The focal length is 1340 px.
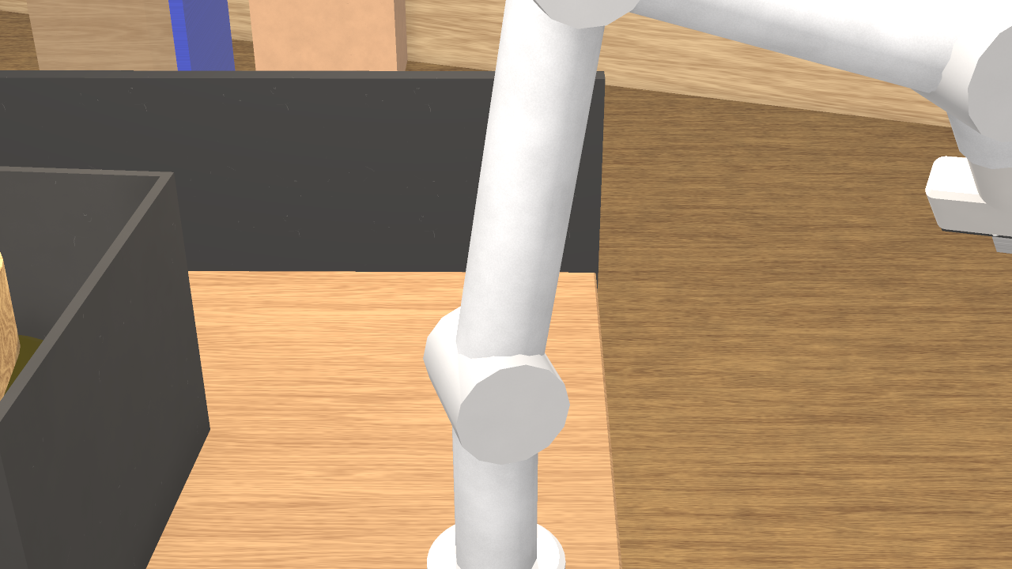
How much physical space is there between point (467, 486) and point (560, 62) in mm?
273

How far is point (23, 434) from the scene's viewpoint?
2.300ft

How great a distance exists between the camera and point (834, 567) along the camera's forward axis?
2.21 metres

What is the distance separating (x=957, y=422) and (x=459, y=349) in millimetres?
2012

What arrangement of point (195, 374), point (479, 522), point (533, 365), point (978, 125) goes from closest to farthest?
point (978, 125) → point (533, 365) → point (479, 522) → point (195, 374)

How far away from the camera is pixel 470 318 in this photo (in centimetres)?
75.4

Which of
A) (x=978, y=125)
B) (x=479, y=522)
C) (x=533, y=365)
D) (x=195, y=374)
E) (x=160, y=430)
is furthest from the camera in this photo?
(x=195, y=374)

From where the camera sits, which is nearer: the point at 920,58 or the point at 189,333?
the point at 920,58

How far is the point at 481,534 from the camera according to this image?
81.9 centimetres

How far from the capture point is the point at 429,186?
4.396ft

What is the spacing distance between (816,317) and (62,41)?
93.21 inches

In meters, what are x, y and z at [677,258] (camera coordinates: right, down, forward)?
(0.401, -0.060, 3.119)

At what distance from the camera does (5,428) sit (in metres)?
0.68

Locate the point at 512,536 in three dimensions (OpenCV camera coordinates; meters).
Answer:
(0.004, 0.155, 0.822)

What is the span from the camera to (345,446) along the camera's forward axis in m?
1.02

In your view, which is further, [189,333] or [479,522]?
[189,333]

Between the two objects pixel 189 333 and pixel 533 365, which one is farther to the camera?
pixel 189 333

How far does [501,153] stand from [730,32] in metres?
0.13

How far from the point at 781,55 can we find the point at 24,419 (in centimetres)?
337.9

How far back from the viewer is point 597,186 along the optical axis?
133.8cm

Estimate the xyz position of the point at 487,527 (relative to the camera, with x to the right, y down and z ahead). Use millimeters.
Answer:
(-11, 148, 816)

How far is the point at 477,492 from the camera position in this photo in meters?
0.80

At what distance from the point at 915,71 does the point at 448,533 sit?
1.366ft
